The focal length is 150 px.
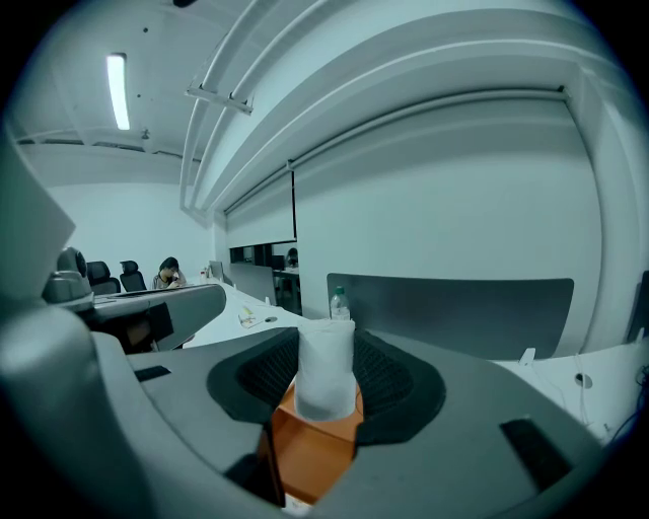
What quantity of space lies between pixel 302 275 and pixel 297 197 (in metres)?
0.596

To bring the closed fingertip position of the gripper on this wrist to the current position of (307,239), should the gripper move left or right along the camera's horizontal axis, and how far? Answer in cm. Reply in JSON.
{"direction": "left", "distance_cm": 12.0}

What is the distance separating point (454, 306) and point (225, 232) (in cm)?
294.4

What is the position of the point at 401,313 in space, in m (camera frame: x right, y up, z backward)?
(0.245, -0.188, -0.455)

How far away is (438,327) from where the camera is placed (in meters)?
0.384

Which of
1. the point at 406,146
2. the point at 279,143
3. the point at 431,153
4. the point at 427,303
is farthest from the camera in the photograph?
the point at 279,143

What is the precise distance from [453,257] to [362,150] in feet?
2.343

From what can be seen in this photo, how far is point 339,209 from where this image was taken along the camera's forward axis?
0.890 m

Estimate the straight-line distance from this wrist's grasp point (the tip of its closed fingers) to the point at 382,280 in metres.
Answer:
0.422

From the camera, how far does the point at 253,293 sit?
1133 mm

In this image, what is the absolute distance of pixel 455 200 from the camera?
0.509 meters

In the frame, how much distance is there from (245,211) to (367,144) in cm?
161.8

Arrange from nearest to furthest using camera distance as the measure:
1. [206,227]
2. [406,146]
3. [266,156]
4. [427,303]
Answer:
[427,303], [406,146], [266,156], [206,227]

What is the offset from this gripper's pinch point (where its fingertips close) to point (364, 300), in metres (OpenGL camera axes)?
(0.147, -0.107, -0.426)

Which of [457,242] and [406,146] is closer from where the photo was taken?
[457,242]

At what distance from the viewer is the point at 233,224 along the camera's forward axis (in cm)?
211.0

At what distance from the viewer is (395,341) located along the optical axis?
0.479m

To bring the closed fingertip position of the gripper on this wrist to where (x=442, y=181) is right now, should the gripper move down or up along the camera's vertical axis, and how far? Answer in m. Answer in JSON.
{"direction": "up", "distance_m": 0.371}

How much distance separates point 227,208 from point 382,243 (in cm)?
245.9

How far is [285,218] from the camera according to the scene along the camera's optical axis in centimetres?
124.5

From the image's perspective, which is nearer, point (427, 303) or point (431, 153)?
point (427, 303)

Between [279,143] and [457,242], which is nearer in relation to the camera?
[457,242]

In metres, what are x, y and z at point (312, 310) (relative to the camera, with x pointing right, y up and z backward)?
(-0.096, -0.414, -1.127)

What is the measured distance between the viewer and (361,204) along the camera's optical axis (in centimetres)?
79.5

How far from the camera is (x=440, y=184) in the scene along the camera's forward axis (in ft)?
1.767

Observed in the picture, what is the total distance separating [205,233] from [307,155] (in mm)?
2986

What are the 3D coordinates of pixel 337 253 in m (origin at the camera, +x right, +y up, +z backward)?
(0.070, 0.013, -0.933)
